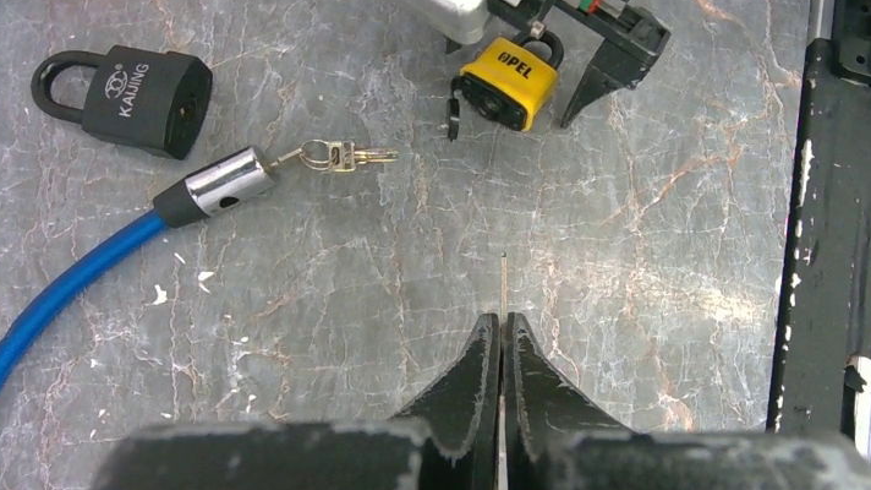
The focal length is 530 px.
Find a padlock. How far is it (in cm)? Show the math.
Pixel: (146, 101)
Edges: (108, 141), (131, 48)
Apparent size = sqrt((131 - 108)^2 + (141 - 48)^2) = 96 px
True size: about 5.3 cm
Distance = focal length * true size / apparent size = 530 * 5.3 / 96 = 29.3 cm
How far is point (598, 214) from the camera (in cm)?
32.0
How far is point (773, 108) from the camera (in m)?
0.35
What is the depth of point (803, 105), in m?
0.35
